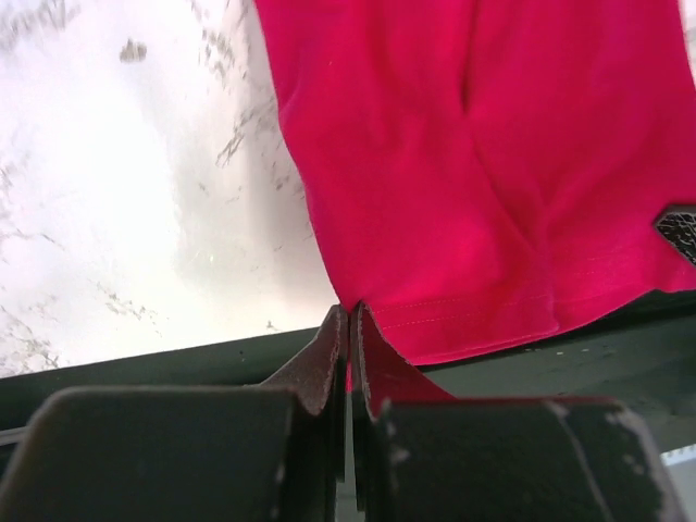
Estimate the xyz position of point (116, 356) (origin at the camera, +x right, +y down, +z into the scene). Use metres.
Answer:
(-0.118, 0.047, 0.211)

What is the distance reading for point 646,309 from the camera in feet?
0.969

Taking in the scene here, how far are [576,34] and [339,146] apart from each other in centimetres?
13.8

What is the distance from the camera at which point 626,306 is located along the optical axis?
291mm

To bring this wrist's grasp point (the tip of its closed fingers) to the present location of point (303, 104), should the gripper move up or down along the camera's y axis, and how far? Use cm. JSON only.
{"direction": "up", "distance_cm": 8.3}

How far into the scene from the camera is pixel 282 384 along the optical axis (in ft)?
0.265

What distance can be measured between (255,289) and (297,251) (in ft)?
0.096

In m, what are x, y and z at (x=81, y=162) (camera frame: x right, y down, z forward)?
(-0.120, -0.044, 0.185)

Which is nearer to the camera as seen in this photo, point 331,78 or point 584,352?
point 331,78

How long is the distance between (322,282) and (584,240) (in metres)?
0.132

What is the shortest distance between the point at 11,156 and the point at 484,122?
0.696ft

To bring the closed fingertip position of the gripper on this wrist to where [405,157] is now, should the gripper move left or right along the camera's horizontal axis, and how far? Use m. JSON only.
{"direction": "right", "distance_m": 0.024}

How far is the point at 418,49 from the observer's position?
195 mm

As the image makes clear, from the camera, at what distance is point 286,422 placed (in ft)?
0.117

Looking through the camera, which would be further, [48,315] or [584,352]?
[584,352]

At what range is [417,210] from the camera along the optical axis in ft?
0.602

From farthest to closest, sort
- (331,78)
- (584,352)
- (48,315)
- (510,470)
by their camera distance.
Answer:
(584,352), (48,315), (331,78), (510,470)

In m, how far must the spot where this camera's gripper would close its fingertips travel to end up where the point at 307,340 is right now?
0.093

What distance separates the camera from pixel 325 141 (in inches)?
6.86

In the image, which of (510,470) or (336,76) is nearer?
(510,470)

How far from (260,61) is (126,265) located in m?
0.114

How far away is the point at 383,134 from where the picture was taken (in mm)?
186

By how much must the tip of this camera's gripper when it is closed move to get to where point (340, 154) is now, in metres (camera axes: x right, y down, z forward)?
(-0.004, -0.063, 0.027)

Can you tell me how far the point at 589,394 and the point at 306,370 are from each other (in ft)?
0.921

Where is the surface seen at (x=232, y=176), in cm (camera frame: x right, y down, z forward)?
(-5.8, -4.1, 20.2)

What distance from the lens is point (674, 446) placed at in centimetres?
33.3

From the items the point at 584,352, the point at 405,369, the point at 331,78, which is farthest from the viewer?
the point at 584,352
